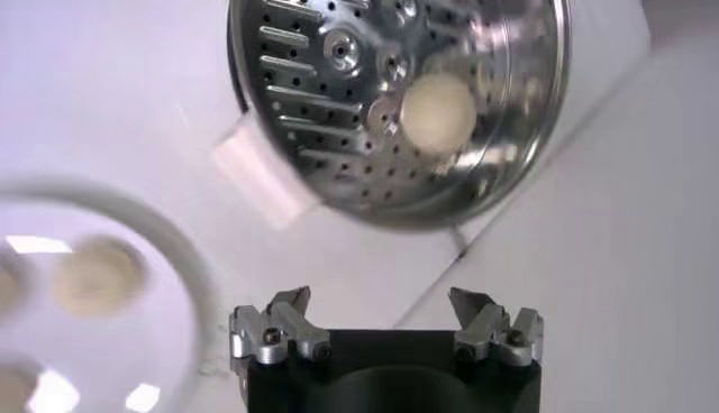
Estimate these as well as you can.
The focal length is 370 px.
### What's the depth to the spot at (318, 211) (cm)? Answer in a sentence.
I'd say 49.4 centimeters.

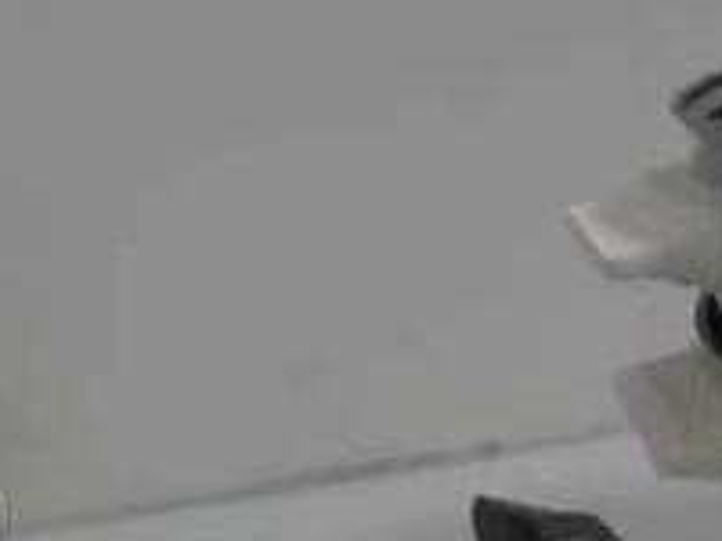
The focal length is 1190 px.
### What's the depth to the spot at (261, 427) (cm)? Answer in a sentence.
I'd say 72.5 centimeters.

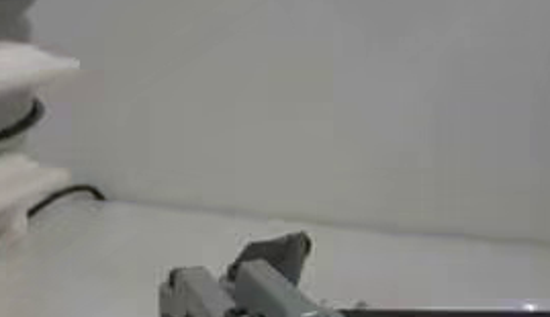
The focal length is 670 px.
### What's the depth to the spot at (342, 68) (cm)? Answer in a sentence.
I'd say 62.3 centimeters.

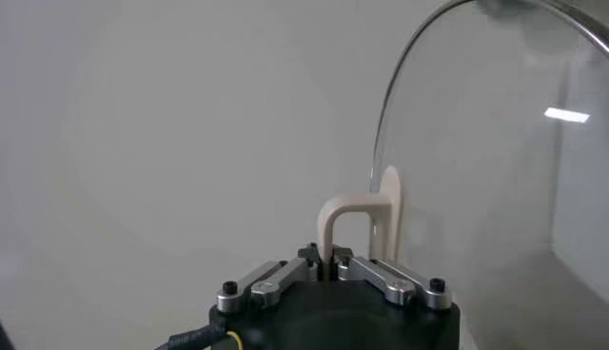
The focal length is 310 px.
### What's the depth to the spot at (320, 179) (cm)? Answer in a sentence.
I'd say 62.7 centimeters.

